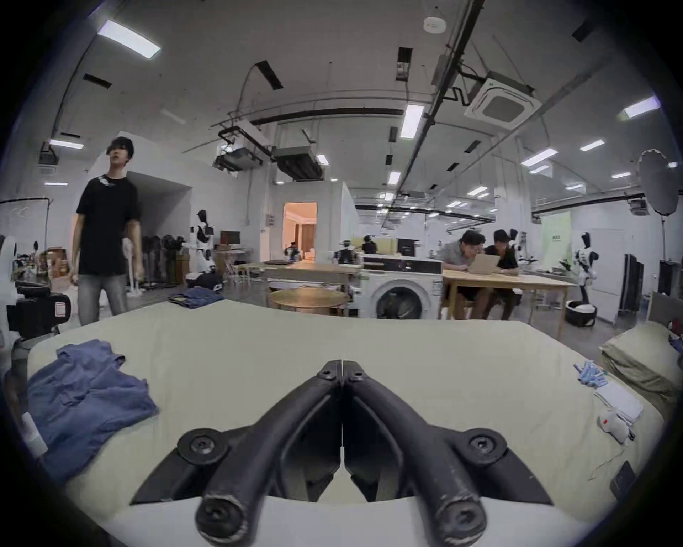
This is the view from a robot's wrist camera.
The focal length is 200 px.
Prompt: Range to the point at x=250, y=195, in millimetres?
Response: 5641 mm

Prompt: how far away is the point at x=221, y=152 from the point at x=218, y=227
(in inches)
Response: 90.0 in

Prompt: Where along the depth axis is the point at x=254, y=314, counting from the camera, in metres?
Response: 0.878 m

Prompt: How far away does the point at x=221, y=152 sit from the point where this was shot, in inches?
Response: 178.6 in

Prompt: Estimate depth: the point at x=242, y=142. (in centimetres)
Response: 451.4 cm

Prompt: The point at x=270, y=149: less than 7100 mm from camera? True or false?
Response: true

